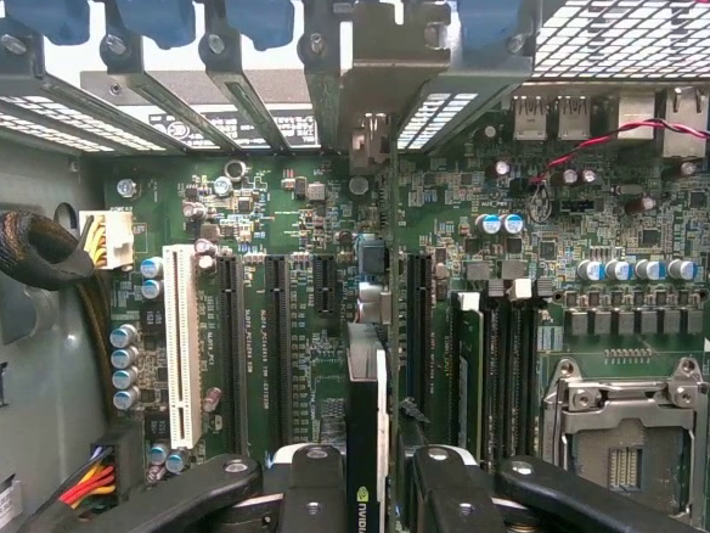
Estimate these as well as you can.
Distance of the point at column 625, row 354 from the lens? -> 21.6 cm.
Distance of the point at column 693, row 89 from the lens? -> 17.9 cm.
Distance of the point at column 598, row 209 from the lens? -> 21.0 cm.
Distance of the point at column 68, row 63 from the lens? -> 9.8 cm.
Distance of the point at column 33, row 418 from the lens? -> 16.7 cm.
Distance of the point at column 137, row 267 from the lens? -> 20.6 cm.
